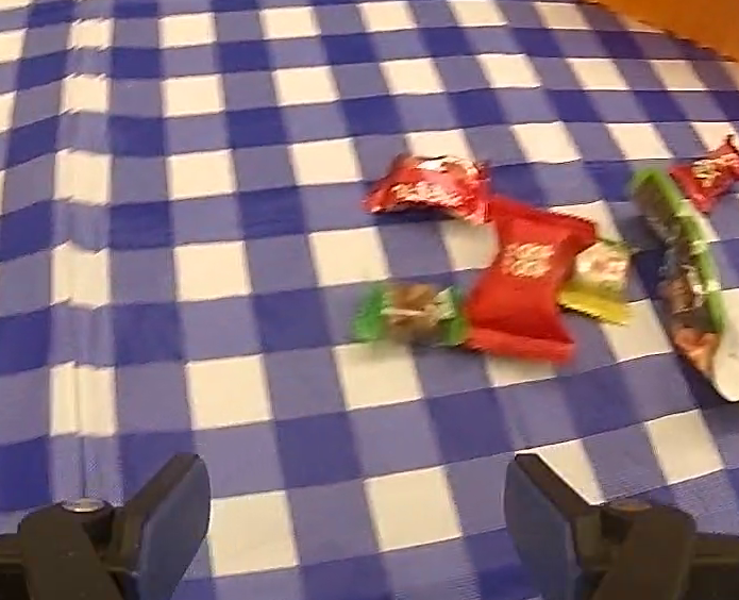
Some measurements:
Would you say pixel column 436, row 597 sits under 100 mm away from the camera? no
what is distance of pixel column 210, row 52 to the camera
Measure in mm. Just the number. 396
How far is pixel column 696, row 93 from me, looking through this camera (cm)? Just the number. 43
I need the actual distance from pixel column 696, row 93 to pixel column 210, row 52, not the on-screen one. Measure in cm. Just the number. 28
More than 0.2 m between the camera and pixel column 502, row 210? yes
